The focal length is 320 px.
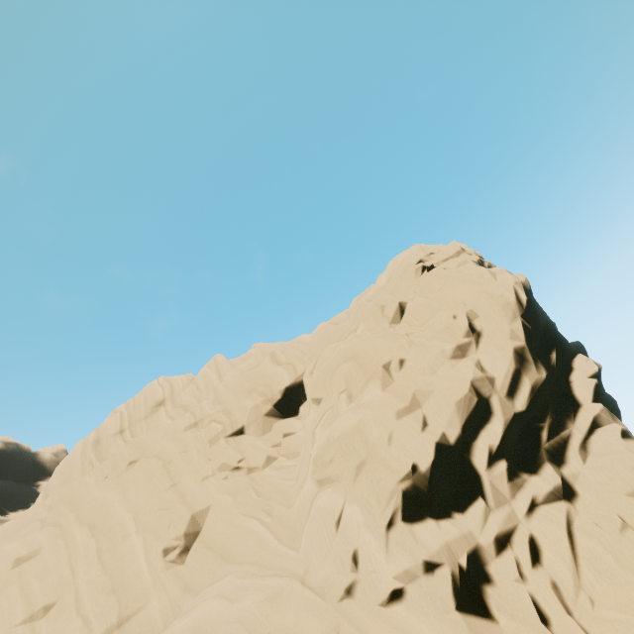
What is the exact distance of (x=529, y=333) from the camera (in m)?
12.7

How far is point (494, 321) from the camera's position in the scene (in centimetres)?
1283

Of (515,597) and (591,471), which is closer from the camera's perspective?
(515,597)

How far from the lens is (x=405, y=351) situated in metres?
13.0

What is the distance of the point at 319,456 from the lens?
11805mm

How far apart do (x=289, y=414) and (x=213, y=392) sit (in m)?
5.95

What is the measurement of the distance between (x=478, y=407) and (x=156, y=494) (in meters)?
15.3

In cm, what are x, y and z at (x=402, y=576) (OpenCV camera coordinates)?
(231, 698, 854)

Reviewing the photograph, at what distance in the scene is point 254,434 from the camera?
1783cm

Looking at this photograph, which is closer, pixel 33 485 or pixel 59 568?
pixel 59 568

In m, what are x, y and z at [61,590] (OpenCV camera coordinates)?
(-9.29, 9.98, 11.55)

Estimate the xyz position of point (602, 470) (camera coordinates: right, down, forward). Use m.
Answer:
(9.24, 4.95, 10.25)

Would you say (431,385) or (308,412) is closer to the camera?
(431,385)

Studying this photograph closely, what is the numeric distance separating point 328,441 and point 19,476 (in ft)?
308

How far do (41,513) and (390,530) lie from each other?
19384 mm

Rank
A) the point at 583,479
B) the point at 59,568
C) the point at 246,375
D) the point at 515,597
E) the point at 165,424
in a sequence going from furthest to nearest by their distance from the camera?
the point at 165,424 > the point at 246,375 > the point at 59,568 > the point at 583,479 > the point at 515,597

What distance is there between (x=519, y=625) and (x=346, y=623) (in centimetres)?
433

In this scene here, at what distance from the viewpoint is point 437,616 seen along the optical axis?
7.86m

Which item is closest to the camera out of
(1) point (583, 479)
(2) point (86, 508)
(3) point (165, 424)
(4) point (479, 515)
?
(4) point (479, 515)

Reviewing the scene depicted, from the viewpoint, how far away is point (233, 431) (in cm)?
1786

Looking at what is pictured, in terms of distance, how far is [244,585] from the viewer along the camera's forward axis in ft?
32.7

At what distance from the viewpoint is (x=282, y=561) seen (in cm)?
1081

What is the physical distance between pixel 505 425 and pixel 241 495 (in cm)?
1169
